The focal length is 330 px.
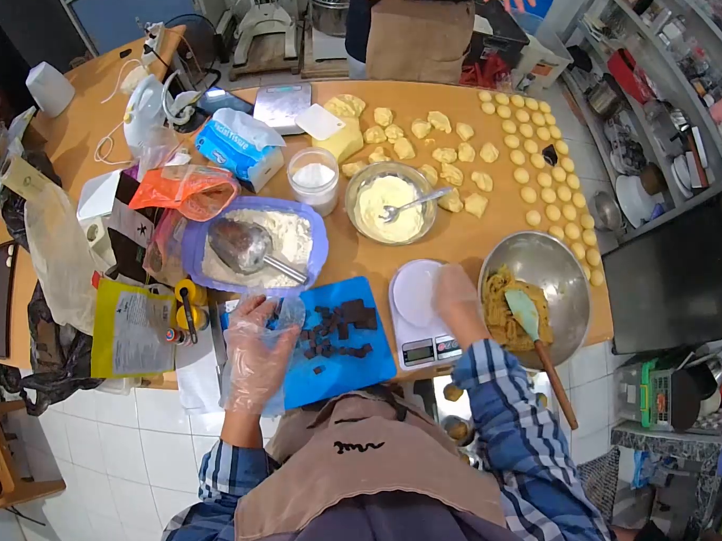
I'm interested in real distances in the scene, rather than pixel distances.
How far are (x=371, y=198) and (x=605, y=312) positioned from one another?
25.43 inches

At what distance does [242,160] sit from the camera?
579 millimetres

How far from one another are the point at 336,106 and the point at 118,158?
23.29 inches

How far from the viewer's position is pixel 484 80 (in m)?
1.624

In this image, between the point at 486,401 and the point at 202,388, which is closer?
the point at 486,401

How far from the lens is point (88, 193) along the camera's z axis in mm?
547

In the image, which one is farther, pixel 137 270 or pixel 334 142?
pixel 334 142

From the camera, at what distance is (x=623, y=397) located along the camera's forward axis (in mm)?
1214

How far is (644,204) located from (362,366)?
1887 millimetres

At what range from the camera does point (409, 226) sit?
2.008 feet

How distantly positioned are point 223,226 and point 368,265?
0.296 meters

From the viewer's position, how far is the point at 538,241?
58.1cm

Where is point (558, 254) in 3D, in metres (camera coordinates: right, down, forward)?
(0.415, -0.035, 0.593)

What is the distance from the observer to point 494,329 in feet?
1.932

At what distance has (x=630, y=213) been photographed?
1321mm

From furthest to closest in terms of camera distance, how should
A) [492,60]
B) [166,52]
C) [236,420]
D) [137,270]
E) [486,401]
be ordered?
[492,60]
[166,52]
[137,270]
[486,401]
[236,420]

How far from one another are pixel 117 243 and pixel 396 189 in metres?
0.531

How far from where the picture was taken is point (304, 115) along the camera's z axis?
0.680 m

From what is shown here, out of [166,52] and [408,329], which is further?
[166,52]

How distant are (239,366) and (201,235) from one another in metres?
0.330

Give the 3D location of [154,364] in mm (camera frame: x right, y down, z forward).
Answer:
(-367, 167, 475)

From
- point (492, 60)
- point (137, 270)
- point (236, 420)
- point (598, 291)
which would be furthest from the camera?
point (492, 60)

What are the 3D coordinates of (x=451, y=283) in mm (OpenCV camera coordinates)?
(140, 20, 486)
